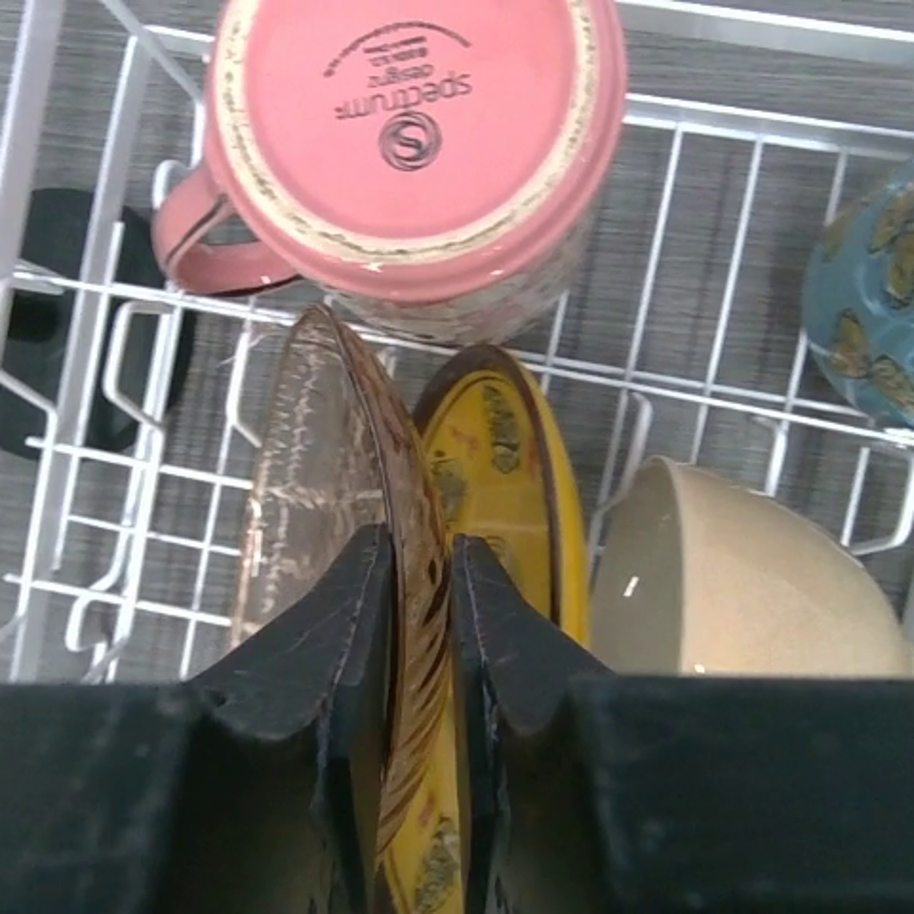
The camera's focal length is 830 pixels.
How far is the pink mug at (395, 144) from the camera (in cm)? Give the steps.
Real size ≈ 8.0 cm
Endpoints: (208, 107), (599, 186)
Size in the image = √((599 - 208)² + (186 - 107)²) = 399 px
Distance from the camera = focal length · real size / size in the image = 830 · 8.0 / 399 = 16.6 cm
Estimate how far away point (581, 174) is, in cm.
16.0
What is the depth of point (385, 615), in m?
0.12
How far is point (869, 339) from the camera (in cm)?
22.2
